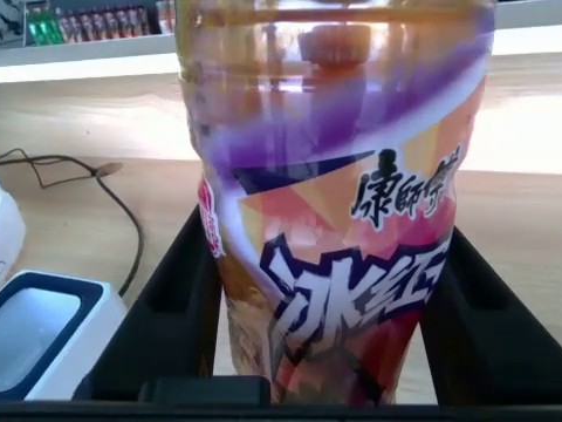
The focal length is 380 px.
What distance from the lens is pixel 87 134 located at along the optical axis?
54.4 cm

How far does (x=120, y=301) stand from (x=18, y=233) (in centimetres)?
24.8

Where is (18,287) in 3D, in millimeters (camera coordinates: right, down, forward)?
(-188, 55, 273)

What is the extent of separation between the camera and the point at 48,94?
1.724 ft

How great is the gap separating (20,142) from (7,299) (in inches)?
17.74

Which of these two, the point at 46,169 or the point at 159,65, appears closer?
the point at 159,65

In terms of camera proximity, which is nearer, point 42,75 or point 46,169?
point 42,75

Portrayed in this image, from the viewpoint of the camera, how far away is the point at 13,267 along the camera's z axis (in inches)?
16.08

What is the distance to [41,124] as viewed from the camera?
57.0cm

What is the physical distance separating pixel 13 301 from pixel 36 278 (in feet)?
0.067

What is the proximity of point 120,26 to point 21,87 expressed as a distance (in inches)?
57.84

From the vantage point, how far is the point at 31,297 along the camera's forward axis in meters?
0.265

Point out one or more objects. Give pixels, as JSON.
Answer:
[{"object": "bottle", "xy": [330, 223]}]

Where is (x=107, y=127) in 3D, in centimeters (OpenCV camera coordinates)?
(-23.7, -11.4, 52.0)

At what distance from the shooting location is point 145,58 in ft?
1.273

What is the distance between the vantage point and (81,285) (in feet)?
0.866

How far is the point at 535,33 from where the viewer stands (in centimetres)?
26.6

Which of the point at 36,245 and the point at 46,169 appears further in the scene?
the point at 46,169
